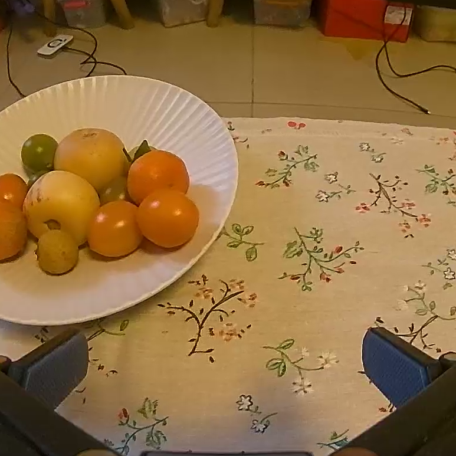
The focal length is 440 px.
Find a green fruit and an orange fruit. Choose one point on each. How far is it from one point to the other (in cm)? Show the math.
Green fruit: pixel (40, 145), depth ≈ 29.0 cm
Orange fruit: pixel (158, 169), depth ≈ 25.4 cm
Offset in the image plane ≈ 9.6 cm
Depth offset = 29.0 − 25.4 = 3.6 cm
Distance = √(offset in the image plane² + depth offset²) = √(9.6² + 3.6²) = 10.3 cm
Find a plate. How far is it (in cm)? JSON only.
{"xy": [135, 108], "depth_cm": 32.3}
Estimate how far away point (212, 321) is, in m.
0.251
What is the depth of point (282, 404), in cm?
22.1
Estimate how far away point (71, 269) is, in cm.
25.6
